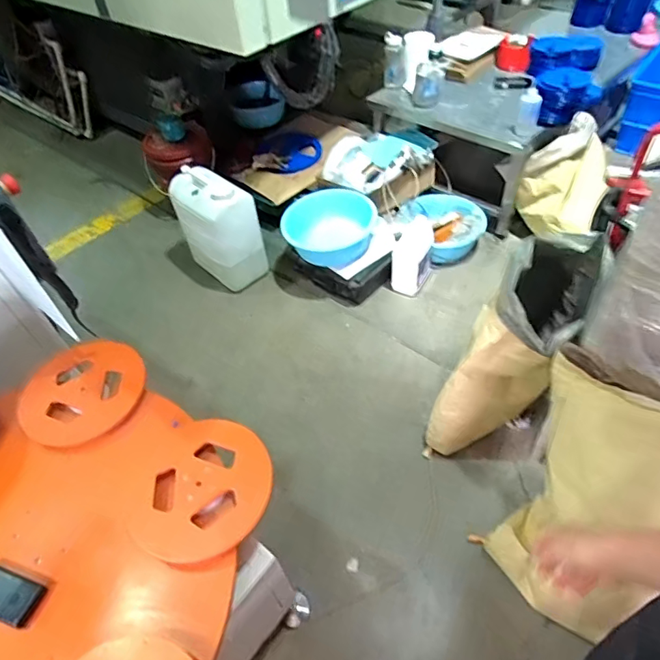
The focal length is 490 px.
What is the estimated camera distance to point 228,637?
1.107 metres

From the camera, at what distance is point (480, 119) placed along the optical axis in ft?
5.875

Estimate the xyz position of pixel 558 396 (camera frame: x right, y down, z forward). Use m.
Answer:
(0.486, 0.142, 1.043)

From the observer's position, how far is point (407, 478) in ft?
4.629

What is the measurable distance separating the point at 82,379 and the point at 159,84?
155.0cm

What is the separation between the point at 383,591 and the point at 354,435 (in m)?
0.446

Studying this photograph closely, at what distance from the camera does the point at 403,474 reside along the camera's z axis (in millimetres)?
1419

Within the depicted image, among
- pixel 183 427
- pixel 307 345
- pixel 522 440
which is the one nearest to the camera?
pixel 183 427

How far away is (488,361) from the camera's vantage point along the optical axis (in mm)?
1147

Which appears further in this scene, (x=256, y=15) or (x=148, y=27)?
(x=148, y=27)

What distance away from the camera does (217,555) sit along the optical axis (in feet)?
2.751

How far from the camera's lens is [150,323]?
6.049 ft

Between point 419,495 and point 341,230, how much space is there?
937 millimetres

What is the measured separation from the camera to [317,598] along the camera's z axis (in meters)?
1.197

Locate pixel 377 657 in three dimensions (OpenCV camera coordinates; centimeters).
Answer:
(11.0, 75.1, 112.5)

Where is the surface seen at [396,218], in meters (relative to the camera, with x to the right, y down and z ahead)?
(0.255, -0.427, 1.871)

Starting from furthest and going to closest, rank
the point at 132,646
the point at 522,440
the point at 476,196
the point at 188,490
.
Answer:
the point at 476,196, the point at 522,440, the point at 188,490, the point at 132,646

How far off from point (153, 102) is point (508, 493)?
214.6 cm

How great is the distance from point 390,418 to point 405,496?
250 mm

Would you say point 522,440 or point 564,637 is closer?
point 564,637

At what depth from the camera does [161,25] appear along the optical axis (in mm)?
1706

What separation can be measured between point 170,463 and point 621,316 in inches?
35.32

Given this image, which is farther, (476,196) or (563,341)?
(476,196)
